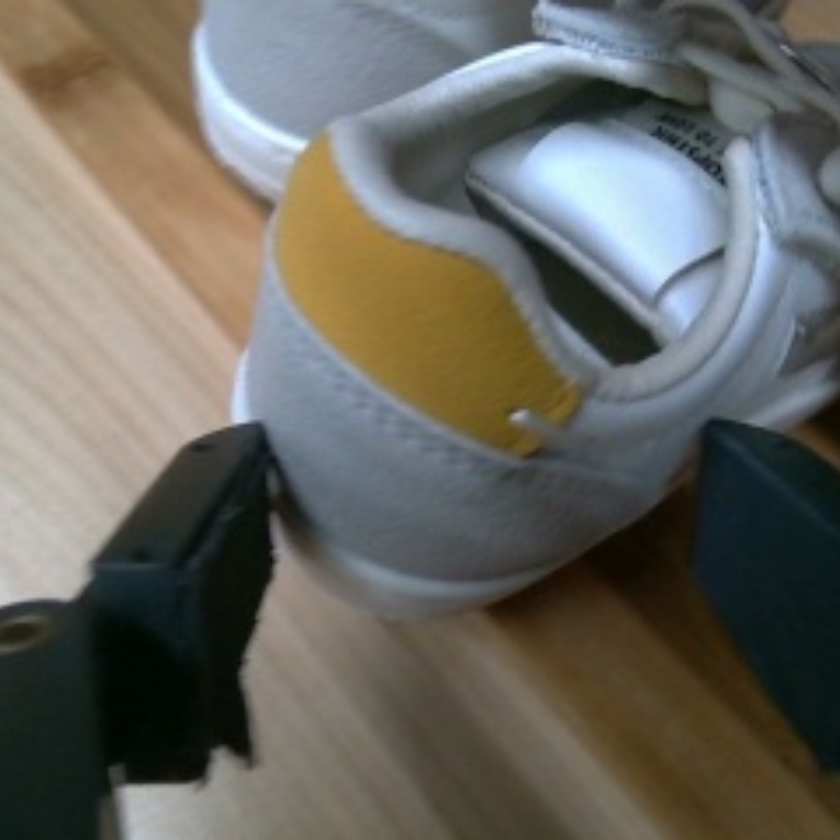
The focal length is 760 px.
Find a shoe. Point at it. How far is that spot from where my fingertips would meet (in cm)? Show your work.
Where the fingertips would meet: at (479, 463), depth: about 11.2 cm
Shoe: at (614, 246), depth: about 9.8 cm
Forward = object depth - fingertip depth = 9.8 - 11.2 = -1.4 cm
Right of the fingertips: about 1.6 cm
Down from the fingertips: about -2.9 cm
Straight-line distance = sqrt(forward^2 + right^2 + down^2) = sqrt((-1.4)^2 + 1.6^2 + (-2.9)^2) = 3.6 cm
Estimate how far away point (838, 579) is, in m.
0.070
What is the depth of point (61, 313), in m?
0.154
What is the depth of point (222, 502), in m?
0.079
